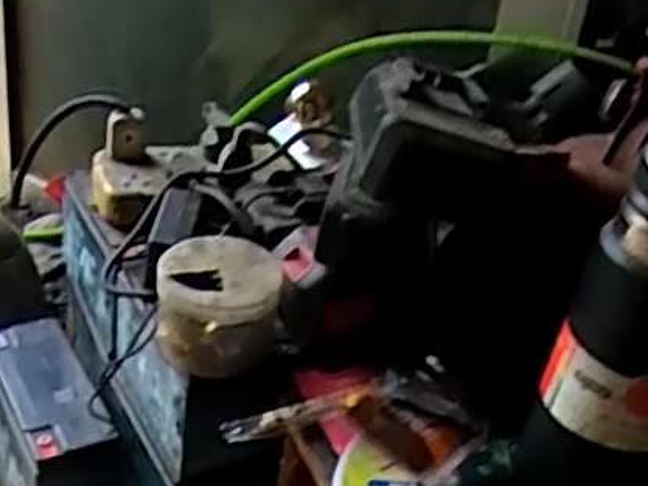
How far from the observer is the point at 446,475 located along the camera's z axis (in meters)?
0.63

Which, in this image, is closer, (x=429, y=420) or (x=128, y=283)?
(x=429, y=420)

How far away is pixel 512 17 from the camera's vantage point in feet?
2.82

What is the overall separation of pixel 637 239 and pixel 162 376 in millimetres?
356

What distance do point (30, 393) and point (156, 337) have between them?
0.19 meters

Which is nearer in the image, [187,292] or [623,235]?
[623,235]

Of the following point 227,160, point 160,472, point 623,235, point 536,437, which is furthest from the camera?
point 227,160

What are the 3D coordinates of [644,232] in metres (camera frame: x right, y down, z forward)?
(0.167, -0.006, 0.538)

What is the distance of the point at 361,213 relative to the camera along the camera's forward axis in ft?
2.12

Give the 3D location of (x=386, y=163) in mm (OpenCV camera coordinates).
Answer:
(38, -49, 622)

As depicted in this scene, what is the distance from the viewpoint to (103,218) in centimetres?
81.7

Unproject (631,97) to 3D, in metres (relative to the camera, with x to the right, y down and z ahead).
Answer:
(0.234, -0.112, 0.787)

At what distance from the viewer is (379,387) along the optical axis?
672 mm

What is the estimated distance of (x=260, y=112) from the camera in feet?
3.16

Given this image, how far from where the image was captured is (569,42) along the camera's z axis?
829mm

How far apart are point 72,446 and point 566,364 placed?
1.343 ft

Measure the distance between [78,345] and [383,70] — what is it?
41.8cm

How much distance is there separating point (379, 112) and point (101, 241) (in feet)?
0.94

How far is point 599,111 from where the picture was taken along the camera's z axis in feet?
2.65

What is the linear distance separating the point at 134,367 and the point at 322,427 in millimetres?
177

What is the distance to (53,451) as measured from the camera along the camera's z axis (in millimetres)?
774

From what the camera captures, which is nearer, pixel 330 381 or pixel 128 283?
pixel 330 381

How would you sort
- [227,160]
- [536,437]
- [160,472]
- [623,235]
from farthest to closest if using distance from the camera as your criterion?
1. [227,160]
2. [160,472]
3. [536,437]
4. [623,235]
